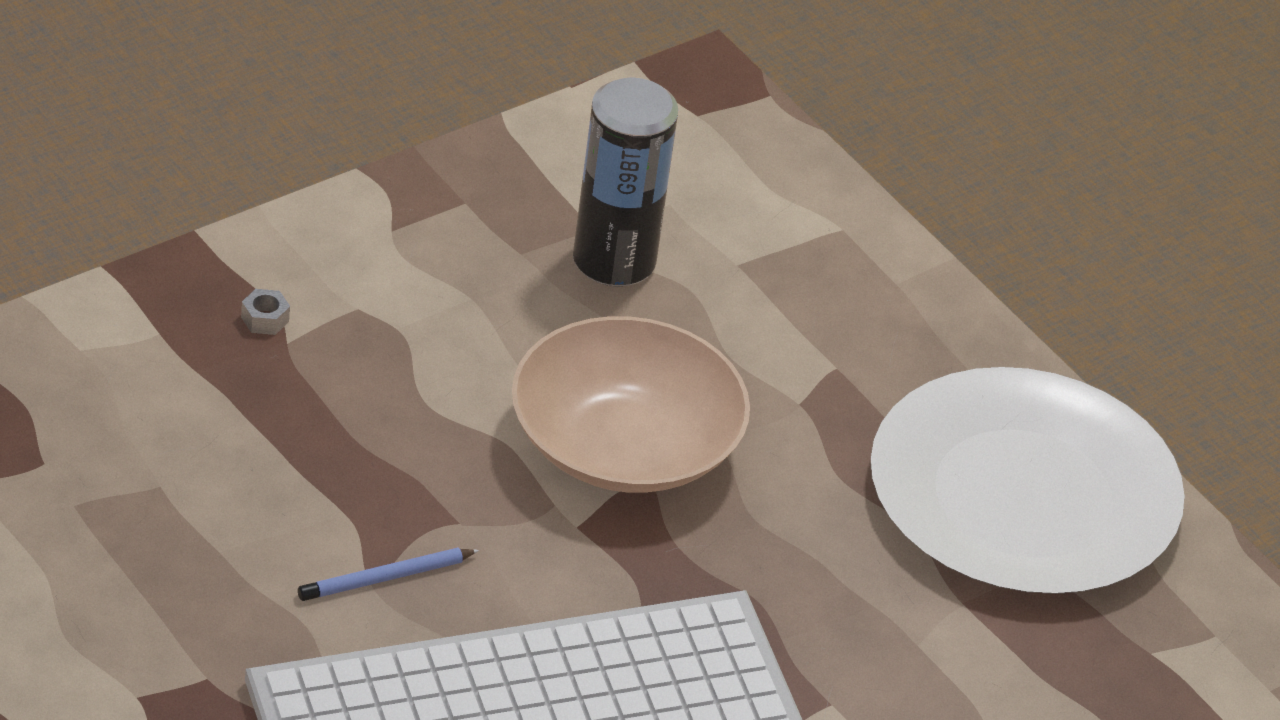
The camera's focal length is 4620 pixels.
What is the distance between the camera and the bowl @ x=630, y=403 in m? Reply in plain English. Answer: 2.82 m or so.
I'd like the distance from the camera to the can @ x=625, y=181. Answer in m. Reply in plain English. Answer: That's 2.83 m.
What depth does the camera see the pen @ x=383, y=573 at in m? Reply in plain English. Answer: The depth is 2.69 m.
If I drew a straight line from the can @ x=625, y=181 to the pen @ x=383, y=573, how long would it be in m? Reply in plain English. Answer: Around 0.31 m, point to point.
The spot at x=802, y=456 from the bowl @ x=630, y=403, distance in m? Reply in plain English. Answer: The distance is about 0.11 m.
